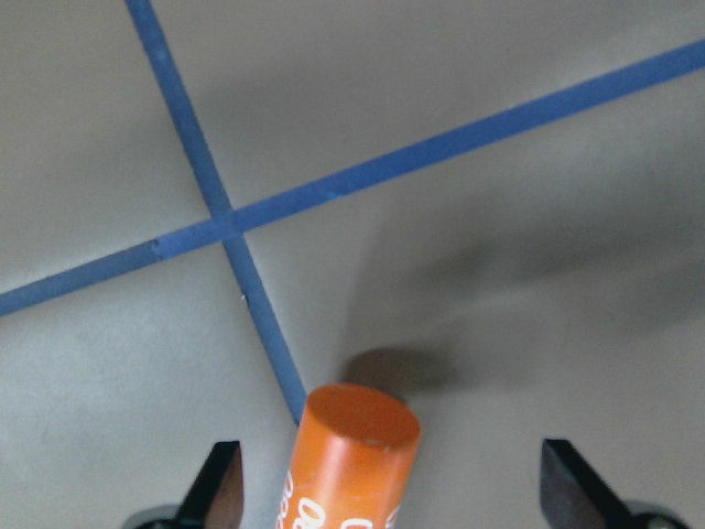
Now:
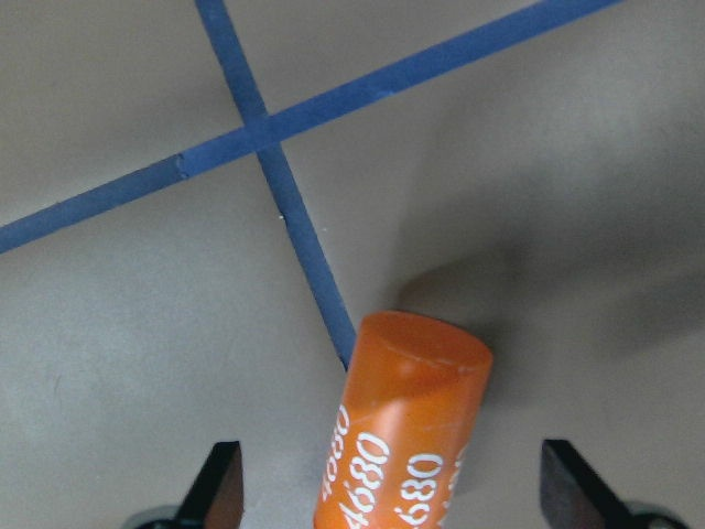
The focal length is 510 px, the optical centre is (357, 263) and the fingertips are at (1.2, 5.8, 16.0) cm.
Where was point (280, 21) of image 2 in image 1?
[243, 131]
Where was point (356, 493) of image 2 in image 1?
out of view
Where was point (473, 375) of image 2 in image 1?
[400, 453]
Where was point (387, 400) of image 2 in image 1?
[324, 473]
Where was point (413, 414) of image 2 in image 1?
[346, 486]
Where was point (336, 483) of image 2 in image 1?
out of view
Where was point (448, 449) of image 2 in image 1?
[378, 514]
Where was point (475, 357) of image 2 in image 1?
[404, 436]
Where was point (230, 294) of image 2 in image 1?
[198, 362]
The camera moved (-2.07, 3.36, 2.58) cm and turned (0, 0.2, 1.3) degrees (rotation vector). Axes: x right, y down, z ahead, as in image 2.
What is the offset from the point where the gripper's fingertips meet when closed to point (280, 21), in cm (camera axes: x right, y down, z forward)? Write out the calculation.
In image 1: (243, 131)
Lens distortion: small
Corrected for the turn = (243, 131) rotated by (0, -0.2, -1.3) degrees = (238, 134)
Parallax in y = 134 - 21 = 113 px
Pixels from centre = 134 - 263 = -129 px
Depth = (focal length * move down - pixels from centre * move ahead) / parallax = (510 * 3.36 - (-129) * 2.58) / 113 = (1713.6 - (-332.82)) / 113 = 2046.42 / 113 = 18.1 cm
Right of the camera = (x - centre x) * depth / focal length = (280 - 357) * 18.1 / 510 = -2.7 cm
Down from the camera = (y - centre y) * depth / focal length = (21 - 263) * 18.1 / 510 = -8.6 cm
Offset = (right, down, depth) - fingertips = (-2.7, -8.6, 18.1) - (1.2, 5.8, 16.0) = (-3.9, -14.4, 2.1) cm
Is that point where the fingertips would close? no
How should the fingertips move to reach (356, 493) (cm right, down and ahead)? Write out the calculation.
In image 1: out of view, so can't triangulate
Estimated depth ≈ 16.9 cm
Right of the camera = (x - centre x) * depth / focal length = (356 - 357) * 16.9 / 510 = 0.0 cm
Down from the camera = (y - centre y) * depth / focal length = (493 - 263) * 16.9 / 510 = 7.6 cm
Offset = (right, down, depth) - fingertips = (0.0, 7.6, 16.9) - (1.2, 5.8, 16.0) = (-1.2, 1.8, 0.9) cm
Is that point where the fingertips would close? no
